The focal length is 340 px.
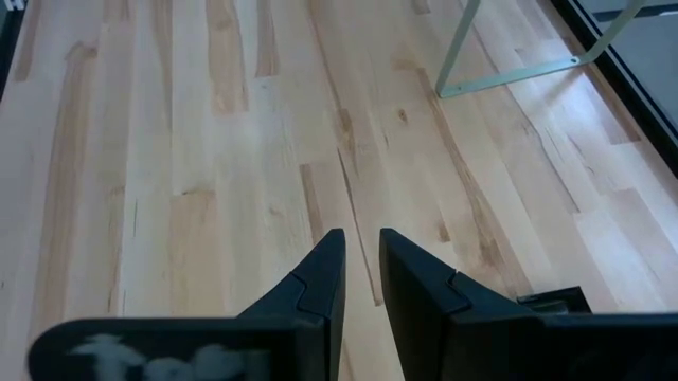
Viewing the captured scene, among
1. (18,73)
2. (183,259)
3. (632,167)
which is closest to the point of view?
(183,259)

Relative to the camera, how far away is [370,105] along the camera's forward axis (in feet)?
1.322

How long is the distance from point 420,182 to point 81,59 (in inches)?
17.05

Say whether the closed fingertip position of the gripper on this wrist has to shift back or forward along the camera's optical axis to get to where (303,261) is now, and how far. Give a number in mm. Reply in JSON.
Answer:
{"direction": "back", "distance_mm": 29}

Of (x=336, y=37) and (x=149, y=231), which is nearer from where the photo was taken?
(x=149, y=231)

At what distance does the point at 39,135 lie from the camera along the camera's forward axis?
0.368 meters

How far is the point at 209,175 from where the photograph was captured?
13.99 inches

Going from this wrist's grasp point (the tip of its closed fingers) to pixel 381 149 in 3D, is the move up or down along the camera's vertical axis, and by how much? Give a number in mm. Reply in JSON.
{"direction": "up", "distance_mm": 61}

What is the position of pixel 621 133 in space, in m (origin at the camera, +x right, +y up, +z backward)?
(0.333, 0.064, -0.398)

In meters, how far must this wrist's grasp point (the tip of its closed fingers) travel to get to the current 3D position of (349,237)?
0.224

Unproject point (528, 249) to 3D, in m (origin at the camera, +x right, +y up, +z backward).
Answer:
(0.186, -0.059, -0.333)

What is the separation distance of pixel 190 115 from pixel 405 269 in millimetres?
372

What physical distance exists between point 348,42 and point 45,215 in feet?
1.265

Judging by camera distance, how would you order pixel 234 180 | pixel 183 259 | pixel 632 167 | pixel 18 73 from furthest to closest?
1. pixel 18 73
2. pixel 632 167
3. pixel 234 180
4. pixel 183 259

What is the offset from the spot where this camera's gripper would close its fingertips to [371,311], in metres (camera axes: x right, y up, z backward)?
(0.019, -0.090, -0.194)

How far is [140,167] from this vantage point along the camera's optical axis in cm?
35.6

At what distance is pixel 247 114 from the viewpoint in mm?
391

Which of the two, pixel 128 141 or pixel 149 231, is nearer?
pixel 149 231

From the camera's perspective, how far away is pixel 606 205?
0.356 meters

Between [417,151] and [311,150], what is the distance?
4.55 inches

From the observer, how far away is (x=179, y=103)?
15.52 inches

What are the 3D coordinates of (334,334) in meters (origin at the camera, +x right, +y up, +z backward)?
(-0.001, -0.029, -0.067)

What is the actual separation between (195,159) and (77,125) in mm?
142

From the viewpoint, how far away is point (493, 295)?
65 mm

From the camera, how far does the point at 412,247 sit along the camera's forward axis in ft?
0.299

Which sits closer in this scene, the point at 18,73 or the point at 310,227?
the point at 310,227
